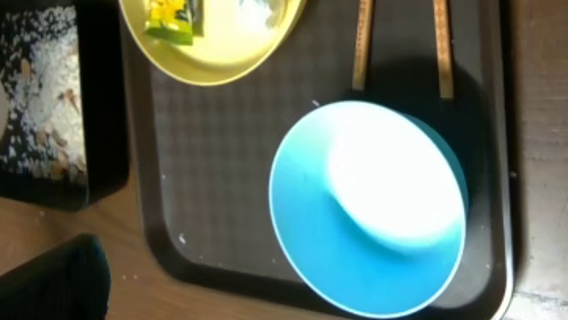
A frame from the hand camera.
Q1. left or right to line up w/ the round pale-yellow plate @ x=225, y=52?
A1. I'd say left.

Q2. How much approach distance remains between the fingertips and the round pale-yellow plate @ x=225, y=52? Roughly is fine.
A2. 0.28m.

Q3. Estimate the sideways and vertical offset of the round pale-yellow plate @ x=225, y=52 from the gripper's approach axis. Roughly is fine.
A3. Shift 0.09m to the left and 0.06m down.

